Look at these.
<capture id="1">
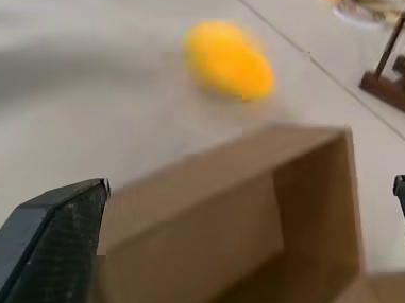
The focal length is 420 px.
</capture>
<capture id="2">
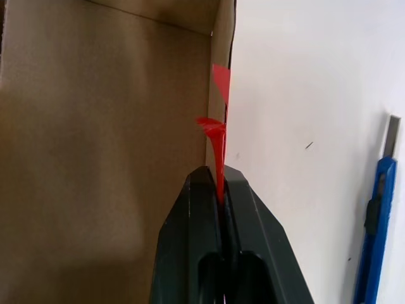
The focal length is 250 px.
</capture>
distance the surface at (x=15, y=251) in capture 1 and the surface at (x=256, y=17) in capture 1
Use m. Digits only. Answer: 0.668
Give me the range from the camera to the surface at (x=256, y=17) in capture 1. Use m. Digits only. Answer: 0.680
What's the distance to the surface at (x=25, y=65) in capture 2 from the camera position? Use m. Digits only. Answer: 0.119
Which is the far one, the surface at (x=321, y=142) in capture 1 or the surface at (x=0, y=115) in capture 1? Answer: surface at (x=0, y=115) in capture 1
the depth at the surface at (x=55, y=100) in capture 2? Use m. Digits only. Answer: 0.122
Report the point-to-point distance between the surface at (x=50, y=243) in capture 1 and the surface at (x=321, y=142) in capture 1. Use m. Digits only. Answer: 0.163
